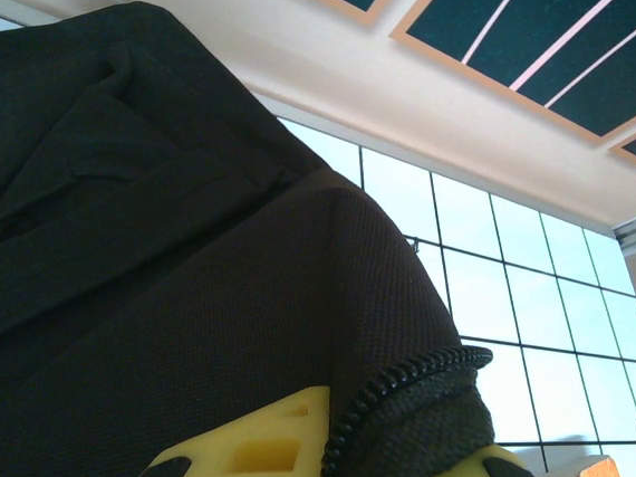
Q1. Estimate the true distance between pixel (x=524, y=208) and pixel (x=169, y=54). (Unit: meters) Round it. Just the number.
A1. 0.48

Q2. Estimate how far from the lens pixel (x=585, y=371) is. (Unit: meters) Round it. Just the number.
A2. 0.51

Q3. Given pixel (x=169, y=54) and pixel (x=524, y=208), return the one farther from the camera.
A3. pixel (x=524, y=208)

